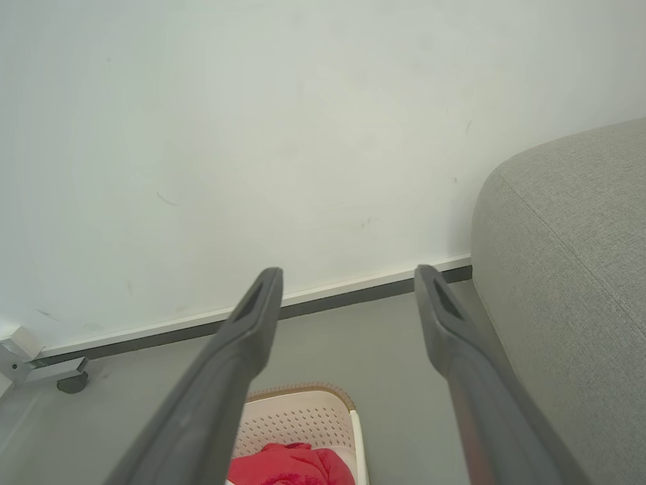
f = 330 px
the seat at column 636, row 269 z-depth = 230 mm
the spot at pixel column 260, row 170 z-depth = 631 mm
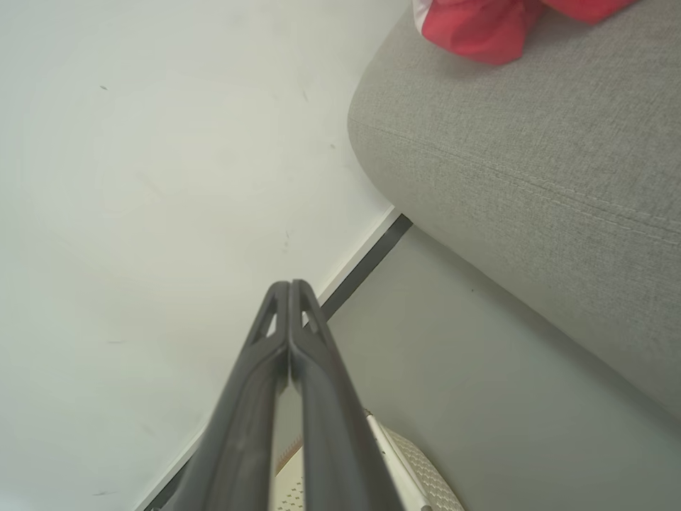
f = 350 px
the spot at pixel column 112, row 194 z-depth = 530 mm
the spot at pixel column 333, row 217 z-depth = 682 mm
